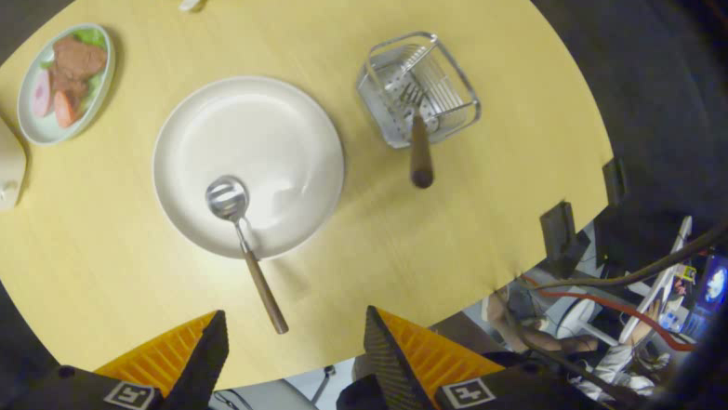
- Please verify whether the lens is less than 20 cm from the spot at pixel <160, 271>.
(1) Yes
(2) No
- 2
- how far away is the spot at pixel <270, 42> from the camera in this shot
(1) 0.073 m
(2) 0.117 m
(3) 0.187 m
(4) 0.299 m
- 4
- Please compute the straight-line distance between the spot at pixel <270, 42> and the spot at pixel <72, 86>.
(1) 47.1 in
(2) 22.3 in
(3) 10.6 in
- 3
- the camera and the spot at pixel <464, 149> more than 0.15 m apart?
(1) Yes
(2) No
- 1
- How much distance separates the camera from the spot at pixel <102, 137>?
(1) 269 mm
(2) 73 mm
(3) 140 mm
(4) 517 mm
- 1
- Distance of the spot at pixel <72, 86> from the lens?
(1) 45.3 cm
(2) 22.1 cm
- 2
